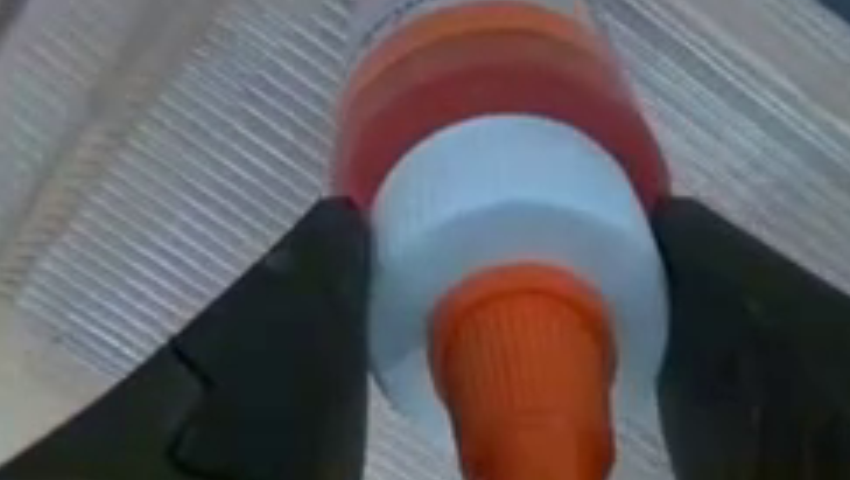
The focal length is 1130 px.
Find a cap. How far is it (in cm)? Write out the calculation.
Pixel: (519, 327)
Edge pixels: (456, 429), (610, 429)
Span in the image = 610 - 456 = 154 px
Physical span ~ 1.1 cm
Distance from the camera = focal length * physical span / span in the image = 1130 * 1.1 / 154 = 8.1 cm
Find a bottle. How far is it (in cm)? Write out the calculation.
Pixel: (501, 173)
Edge pixels: (376, 241), (652, 241)
Span in the image = 652 - 376 = 276 px
Physical span ~ 2.3 cm
Distance from the camera = focal length * physical span / span in the image = 1130 * 2.3 / 276 = 9.4 cm
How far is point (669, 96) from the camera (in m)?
0.192
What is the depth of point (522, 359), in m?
0.084
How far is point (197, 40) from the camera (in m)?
0.191
